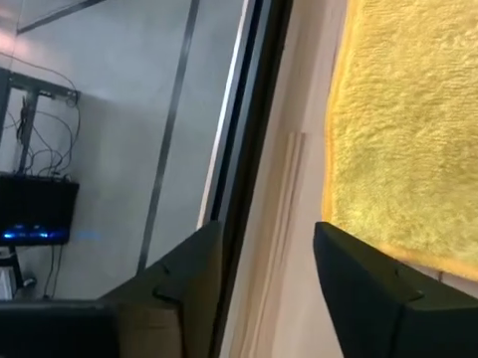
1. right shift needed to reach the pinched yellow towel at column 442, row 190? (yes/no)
yes
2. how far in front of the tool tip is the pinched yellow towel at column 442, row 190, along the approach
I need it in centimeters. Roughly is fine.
3
